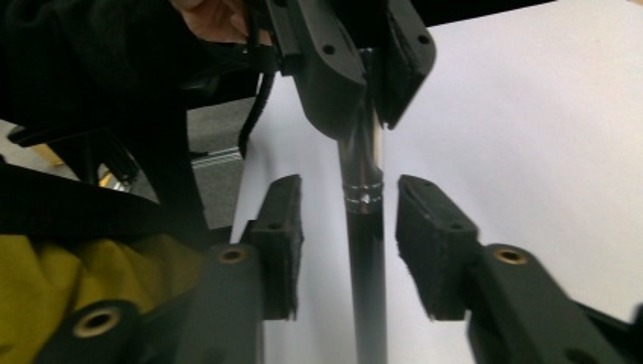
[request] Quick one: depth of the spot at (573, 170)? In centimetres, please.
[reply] 25.5 cm
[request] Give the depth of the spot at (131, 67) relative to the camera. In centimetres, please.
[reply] 28.6 cm
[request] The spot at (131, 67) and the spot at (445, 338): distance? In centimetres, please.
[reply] 32.0 cm
